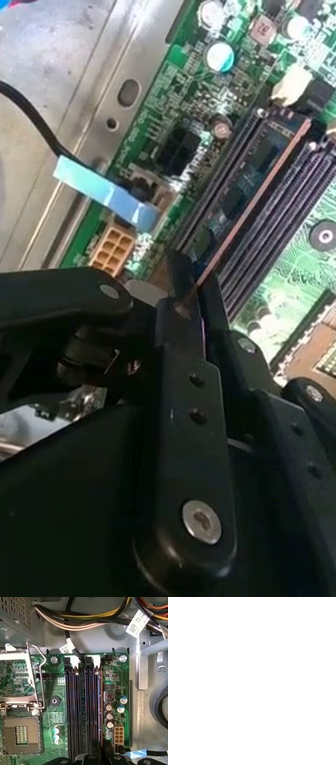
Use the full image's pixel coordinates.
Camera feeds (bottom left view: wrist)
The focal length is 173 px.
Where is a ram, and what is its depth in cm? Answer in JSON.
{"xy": [98, 711], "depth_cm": 17.8}
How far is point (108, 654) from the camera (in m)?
0.180
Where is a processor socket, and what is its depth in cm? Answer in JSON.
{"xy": [21, 736], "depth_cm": 18.7}
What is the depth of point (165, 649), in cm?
13.5
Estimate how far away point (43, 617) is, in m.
0.166
